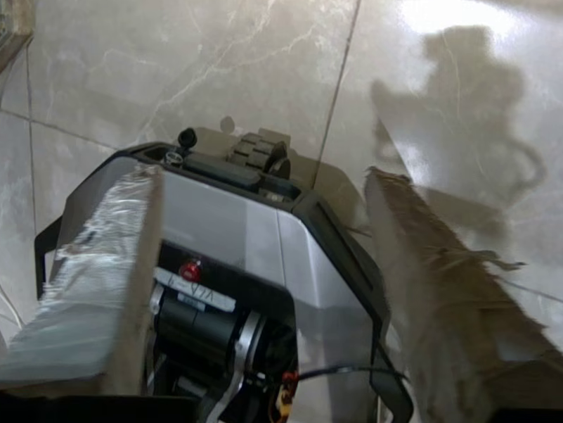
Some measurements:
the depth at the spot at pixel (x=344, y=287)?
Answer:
0.509 meters
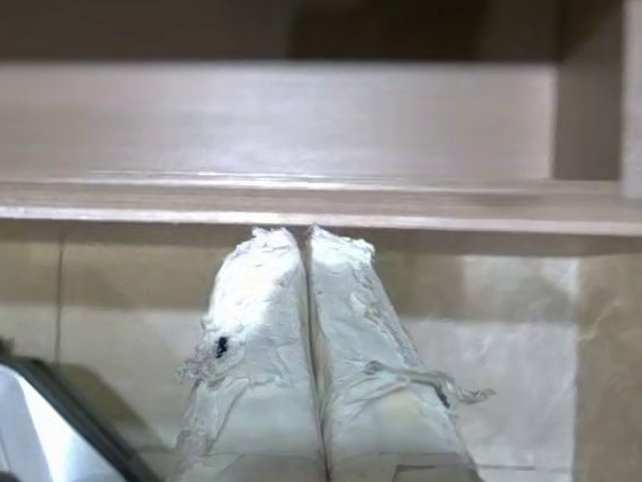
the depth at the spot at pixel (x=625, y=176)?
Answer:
0.459 meters
